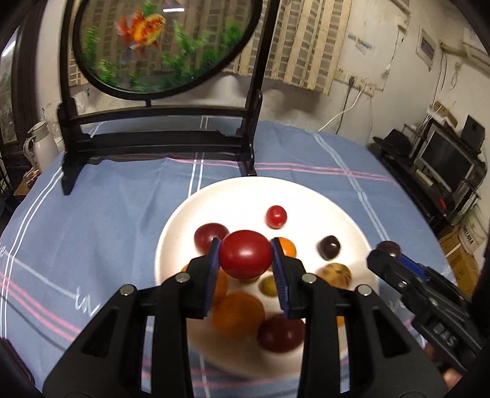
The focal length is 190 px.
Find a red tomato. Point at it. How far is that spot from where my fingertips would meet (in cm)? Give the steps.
Where the fingertips would meet: pixel (244, 243), depth ≈ 13.1 cm
Red tomato: pixel (245, 252), depth ≈ 10.1 cm
Ahead = object depth - fingertip depth = 10.1 - 13.1 = -3.0 cm
Right of the fingertips ≈ 0.1 cm
Down from the fingertips ≈ -0.3 cm
Straight-line distance = √(ahead² + right² + down²) = √((-3.0)² + 0.1² + (-0.3)²) = 3.0 cm
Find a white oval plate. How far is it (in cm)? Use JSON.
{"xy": [237, 203], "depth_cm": 25.3}
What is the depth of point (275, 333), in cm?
11.6
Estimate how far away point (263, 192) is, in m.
0.269
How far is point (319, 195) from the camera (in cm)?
27.0
